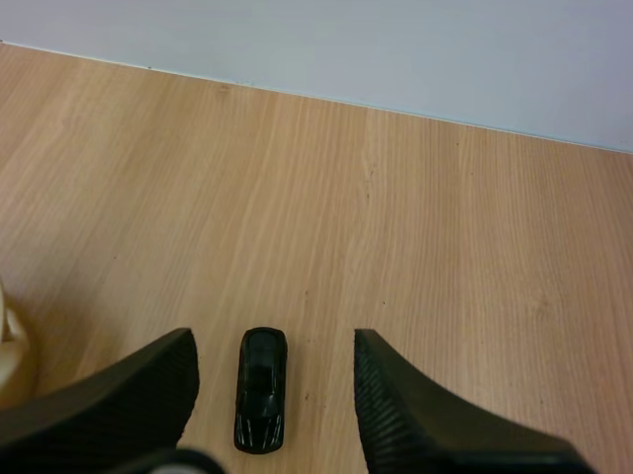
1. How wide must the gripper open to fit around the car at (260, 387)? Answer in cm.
I'd estimate 2.7 centimetres.
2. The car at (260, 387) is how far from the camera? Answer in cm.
The camera is 21.2 centimetres from the car at (260, 387).
